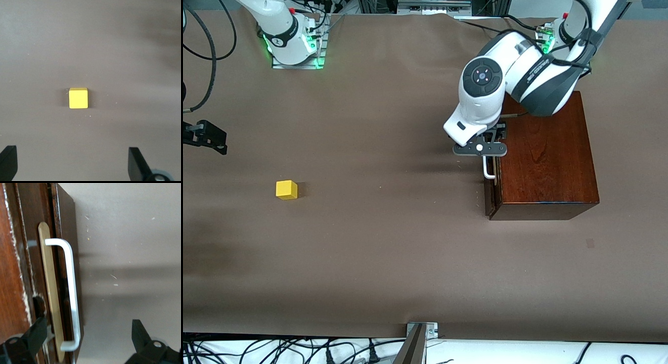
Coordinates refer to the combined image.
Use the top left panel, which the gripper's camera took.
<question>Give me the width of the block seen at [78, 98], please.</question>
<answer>5.1 centimetres</answer>
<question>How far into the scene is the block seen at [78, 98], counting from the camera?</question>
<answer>51.2 centimetres</answer>
